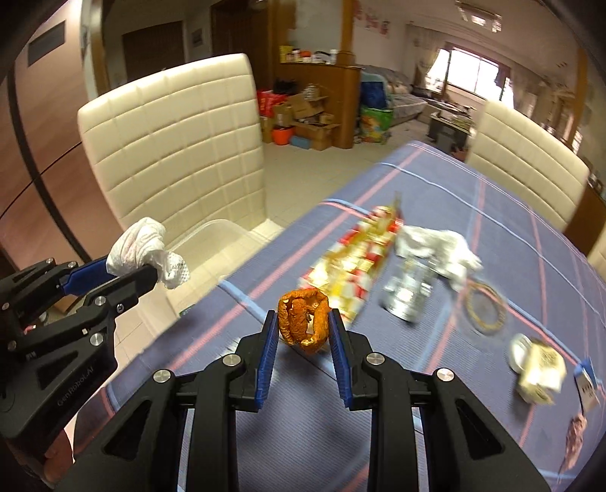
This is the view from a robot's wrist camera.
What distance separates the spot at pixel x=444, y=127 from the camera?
89.5 inches
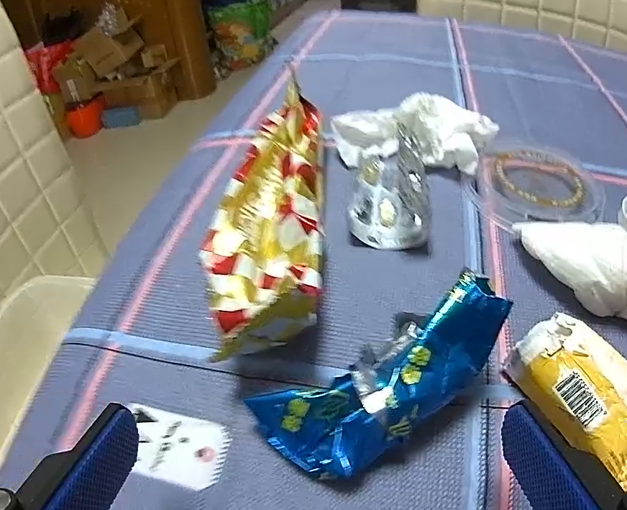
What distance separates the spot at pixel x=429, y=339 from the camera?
5.0 inches
